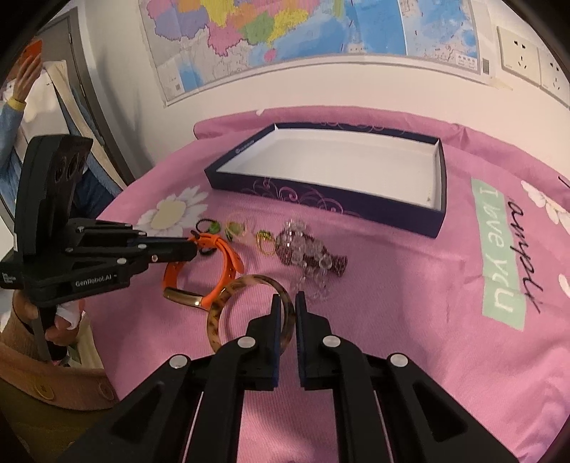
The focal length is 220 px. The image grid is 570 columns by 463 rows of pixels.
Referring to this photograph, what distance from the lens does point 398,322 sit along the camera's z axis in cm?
12.7

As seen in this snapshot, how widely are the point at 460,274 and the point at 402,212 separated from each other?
0.074 meters

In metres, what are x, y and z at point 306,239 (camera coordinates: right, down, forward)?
(0.017, -0.006, 0.177)

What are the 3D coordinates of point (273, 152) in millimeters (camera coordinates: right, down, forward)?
(-20, -154, 337)

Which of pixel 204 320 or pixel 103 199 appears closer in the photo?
pixel 204 320

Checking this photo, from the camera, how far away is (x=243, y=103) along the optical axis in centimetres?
47.1

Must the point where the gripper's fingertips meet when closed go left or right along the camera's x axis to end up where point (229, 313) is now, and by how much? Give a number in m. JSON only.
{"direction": "left", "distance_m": 0.045}

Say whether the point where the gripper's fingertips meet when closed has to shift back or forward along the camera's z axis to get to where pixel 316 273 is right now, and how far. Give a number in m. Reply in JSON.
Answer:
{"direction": "forward", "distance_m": 0.040}

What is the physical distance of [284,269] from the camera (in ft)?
0.589

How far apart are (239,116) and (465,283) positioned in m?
0.575

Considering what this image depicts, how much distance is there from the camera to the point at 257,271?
0.604 feet

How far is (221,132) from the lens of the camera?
0.538 m

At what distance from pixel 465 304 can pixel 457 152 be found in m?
0.253

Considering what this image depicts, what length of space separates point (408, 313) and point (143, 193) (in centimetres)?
48.0

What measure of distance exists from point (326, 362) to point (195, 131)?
0.717 metres

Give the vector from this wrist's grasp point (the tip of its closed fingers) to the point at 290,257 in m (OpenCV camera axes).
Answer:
(0.003, -0.027, 0.049)

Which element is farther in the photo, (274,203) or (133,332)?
(274,203)

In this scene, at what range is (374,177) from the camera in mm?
240

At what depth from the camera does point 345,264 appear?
0.534 ft

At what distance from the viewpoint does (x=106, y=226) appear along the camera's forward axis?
0.148 m

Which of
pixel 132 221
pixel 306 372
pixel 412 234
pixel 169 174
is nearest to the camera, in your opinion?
pixel 306 372

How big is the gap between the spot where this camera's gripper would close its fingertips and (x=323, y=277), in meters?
0.048

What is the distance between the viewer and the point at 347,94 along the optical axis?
335 millimetres

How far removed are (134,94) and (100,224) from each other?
3.227 feet

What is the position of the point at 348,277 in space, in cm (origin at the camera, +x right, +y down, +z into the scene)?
(4.8, 2.3, 16.1)

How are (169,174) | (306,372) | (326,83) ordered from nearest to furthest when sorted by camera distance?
(306,372) < (326,83) < (169,174)

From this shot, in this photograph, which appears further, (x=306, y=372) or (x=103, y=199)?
(x=103, y=199)
